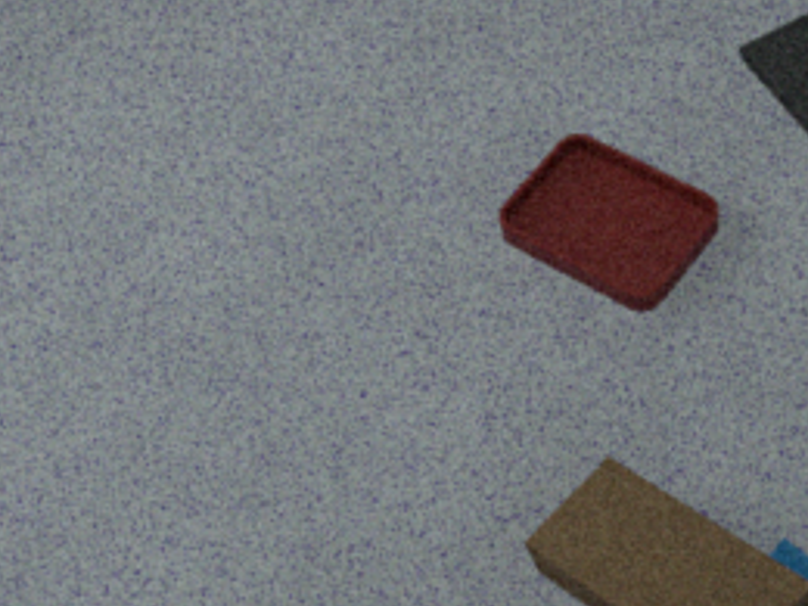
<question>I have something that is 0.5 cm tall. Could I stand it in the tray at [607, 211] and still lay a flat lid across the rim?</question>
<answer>Yes</answer>
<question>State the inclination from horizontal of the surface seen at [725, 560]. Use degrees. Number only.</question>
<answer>12</answer>
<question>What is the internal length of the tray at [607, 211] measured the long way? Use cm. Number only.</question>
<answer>7.1</answer>
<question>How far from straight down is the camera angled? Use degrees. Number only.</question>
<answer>36</answer>
